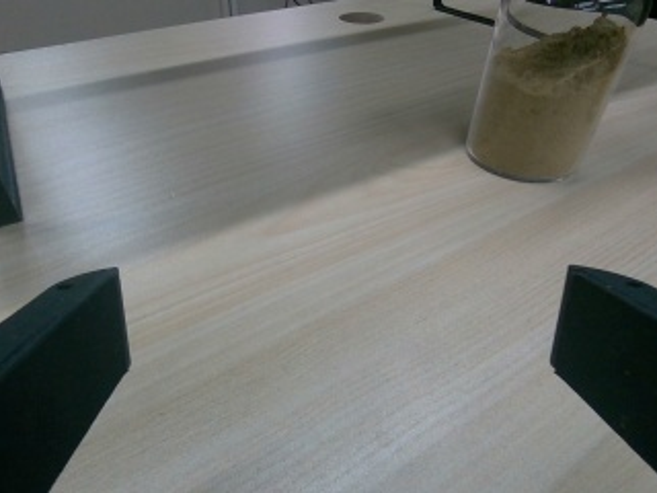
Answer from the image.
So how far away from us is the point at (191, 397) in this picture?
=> 17.4 centimetres.
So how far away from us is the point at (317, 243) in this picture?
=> 24.8 centimetres.
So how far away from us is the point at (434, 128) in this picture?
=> 36.0 centimetres.
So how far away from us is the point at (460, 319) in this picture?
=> 21.1 centimetres.
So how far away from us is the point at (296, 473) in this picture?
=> 15.4 centimetres.
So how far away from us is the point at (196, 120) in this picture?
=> 36.0 centimetres.
